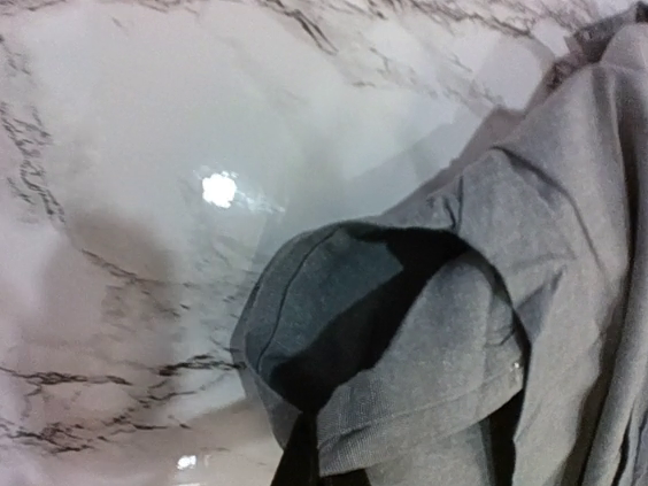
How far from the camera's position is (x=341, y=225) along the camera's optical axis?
11.9cm

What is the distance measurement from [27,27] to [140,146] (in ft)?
0.195

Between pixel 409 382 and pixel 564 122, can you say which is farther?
pixel 564 122

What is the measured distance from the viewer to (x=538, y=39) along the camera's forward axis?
0.565ft

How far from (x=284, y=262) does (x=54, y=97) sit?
87 millimetres

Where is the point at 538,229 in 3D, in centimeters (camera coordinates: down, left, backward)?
(-0.4, -7.3, -12.0)

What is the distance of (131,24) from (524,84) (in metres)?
0.173

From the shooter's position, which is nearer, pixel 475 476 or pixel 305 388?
pixel 305 388

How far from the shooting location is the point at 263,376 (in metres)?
0.106

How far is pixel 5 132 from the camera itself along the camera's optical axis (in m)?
0.086

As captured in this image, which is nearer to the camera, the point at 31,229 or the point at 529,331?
the point at 31,229

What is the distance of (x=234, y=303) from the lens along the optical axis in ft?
0.375

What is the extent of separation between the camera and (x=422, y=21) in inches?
5.55

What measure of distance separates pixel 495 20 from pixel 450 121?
7.2 cm

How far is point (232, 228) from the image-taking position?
0.374 feet

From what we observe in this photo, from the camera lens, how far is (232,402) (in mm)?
114

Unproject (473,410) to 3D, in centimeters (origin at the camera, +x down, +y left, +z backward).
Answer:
(5.2, -4.6, -10.8)

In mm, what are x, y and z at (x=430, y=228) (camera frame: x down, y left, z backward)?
(-4, -31, -110)

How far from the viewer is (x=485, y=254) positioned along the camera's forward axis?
0.368 ft

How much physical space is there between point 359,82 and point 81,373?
0.431ft

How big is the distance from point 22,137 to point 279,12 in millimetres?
93
